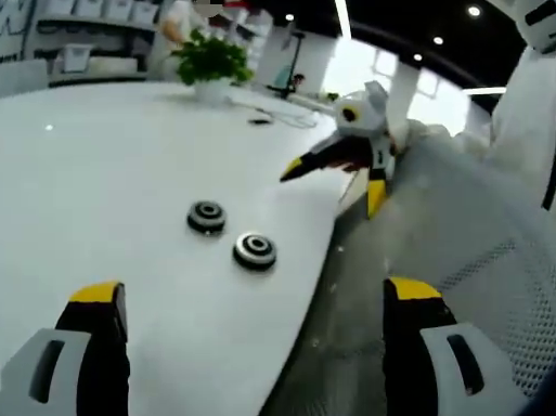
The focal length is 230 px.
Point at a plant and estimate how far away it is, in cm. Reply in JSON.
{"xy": [207, 57], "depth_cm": 79.5}
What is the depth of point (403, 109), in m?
4.02
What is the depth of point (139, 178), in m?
0.30
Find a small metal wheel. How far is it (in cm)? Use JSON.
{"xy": [253, 251], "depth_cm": 20.9}
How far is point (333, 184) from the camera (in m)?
0.46
